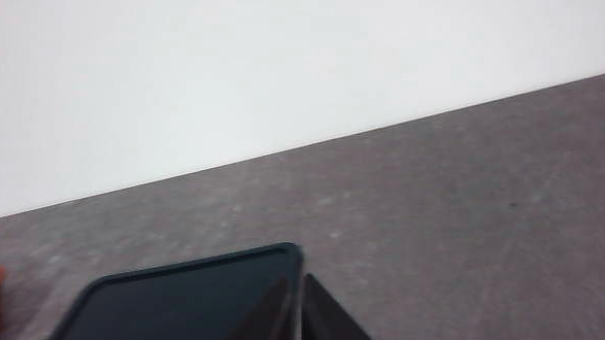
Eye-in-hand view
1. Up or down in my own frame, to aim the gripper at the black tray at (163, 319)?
Move the gripper down.
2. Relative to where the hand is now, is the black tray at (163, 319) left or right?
Left, as far as I can tell.
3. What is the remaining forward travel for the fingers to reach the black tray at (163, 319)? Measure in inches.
10.8 in.
